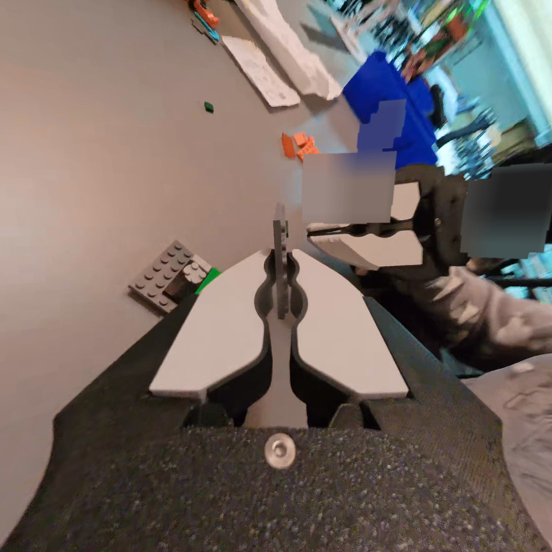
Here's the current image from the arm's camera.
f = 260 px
Need to know how much deeper the spot at [248, 417] is than the spot at [419, 390].
Answer: Approximately 11.5 cm
what is distance of the spot at [333, 373] to the camera
Answer: Approximately 6.8 cm
How far is the spot at [539, 61] from me, looking through this camera?
Answer: Approximately 397.4 cm
What depth would a depth sensor at the camera report for the spot at [248, 95]?
Answer: Approximately 31.9 cm
